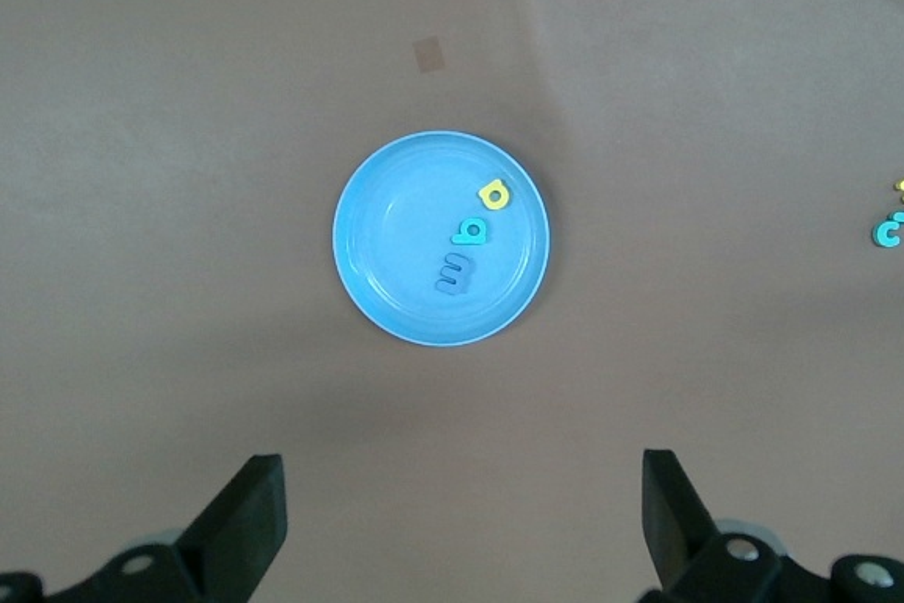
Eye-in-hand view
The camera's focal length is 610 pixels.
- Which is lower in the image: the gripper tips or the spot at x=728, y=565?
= the spot at x=728, y=565
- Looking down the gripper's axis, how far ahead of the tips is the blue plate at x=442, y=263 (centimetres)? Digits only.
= 41.1
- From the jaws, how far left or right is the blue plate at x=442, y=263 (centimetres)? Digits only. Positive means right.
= -4.9
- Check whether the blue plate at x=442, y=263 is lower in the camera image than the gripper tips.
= no
